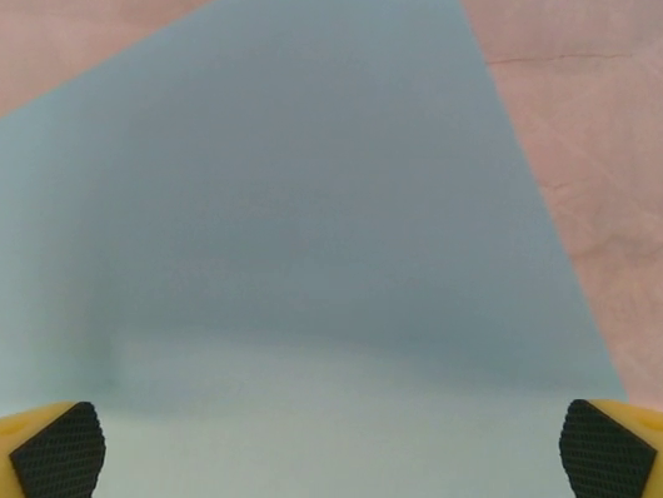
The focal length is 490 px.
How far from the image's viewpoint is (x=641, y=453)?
71 mm

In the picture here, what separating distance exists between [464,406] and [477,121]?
0.200ft

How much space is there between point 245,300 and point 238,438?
0.032 meters

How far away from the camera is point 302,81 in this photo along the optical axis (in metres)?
0.096

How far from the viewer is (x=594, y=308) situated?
0.106 meters

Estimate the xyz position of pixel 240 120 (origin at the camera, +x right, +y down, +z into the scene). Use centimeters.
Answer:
(-1.8, -2.5, 9.7)

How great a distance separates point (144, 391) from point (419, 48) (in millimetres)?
92

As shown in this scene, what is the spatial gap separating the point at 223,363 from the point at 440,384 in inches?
1.87

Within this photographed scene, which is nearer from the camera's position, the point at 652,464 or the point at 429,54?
the point at 652,464

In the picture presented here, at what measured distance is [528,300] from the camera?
0.344 feet

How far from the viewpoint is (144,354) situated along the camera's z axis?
0.105 meters

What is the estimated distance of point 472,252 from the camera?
0.103 meters

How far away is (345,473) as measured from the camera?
4.39 inches

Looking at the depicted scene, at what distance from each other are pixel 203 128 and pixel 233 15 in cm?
2.2

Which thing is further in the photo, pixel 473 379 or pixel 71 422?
pixel 473 379

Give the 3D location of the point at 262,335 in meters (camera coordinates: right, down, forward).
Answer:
(-0.015, 0.018, 0.105)

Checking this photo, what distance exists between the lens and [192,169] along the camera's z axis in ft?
0.322

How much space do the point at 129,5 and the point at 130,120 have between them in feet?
0.071

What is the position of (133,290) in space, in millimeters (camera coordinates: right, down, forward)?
(-42, 9, 102)

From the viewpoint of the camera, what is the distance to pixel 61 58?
93 millimetres

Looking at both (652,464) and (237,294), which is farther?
(237,294)
